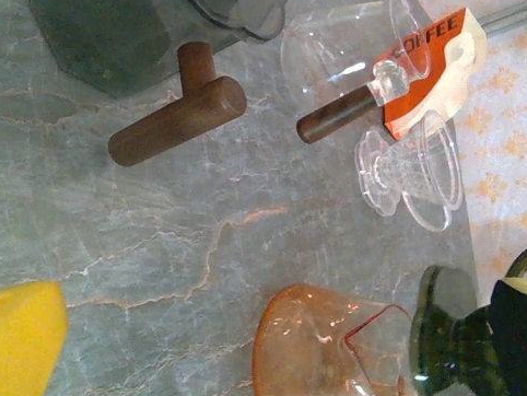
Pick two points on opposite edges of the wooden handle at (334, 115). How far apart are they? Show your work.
Physical size ≈ 6.3 cm
Edges: (299, 135), (372, 96)
Apparent size = √((372 − 299)² + (135 − 96)²) = 83 px
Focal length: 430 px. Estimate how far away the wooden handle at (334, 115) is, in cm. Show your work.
Distance = focal length × physical size / apparent size = 430 × 6.3 / 83 = 32.6 cm
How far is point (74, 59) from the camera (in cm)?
22.8
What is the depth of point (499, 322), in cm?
9.0
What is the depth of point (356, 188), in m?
0.457
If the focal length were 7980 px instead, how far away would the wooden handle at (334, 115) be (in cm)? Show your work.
Distance = focal length × physical size / apparent size = 7980 × 6.3 / 83 = 605.7 cm
